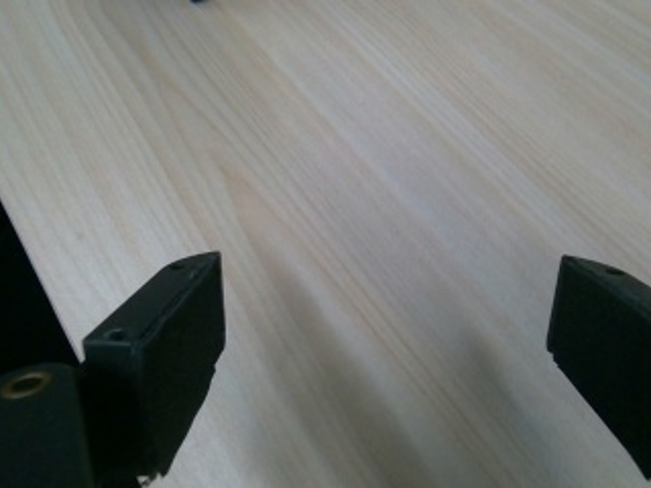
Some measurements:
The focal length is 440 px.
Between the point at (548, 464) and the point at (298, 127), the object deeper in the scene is the point at (298, 127).
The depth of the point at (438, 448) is 4.7 inches.
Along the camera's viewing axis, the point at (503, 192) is 5.6 inches out.
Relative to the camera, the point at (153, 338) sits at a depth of 2.6 inches.
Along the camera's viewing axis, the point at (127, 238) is 5.8 inches out.
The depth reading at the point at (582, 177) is 5.6 inches.
